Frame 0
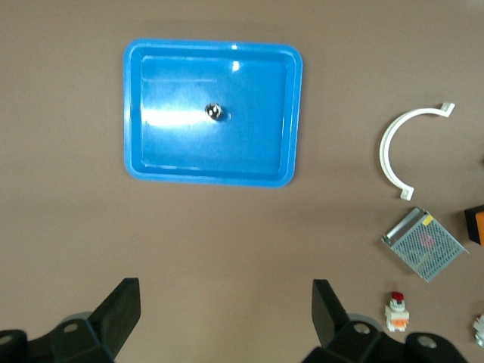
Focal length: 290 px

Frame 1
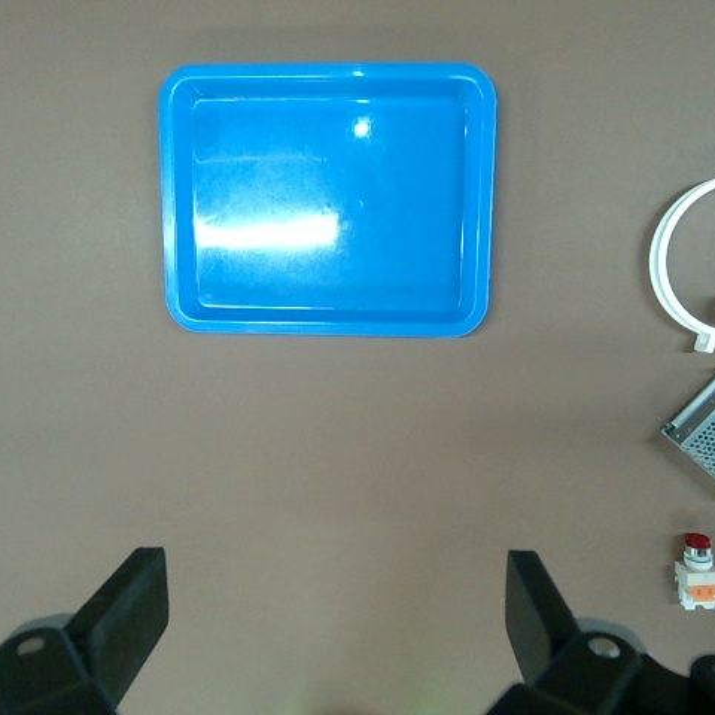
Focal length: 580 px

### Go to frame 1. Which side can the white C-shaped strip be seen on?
right

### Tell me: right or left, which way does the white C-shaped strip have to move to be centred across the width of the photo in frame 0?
left

